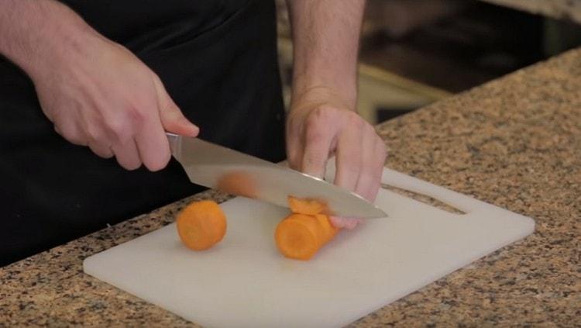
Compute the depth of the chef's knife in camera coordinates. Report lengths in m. 1.72 m
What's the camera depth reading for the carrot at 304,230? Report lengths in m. 1.64 m
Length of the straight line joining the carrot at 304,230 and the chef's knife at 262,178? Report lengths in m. 0.09 m
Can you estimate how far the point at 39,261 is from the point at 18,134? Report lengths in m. 0.20 m
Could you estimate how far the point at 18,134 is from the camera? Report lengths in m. 1.83 m
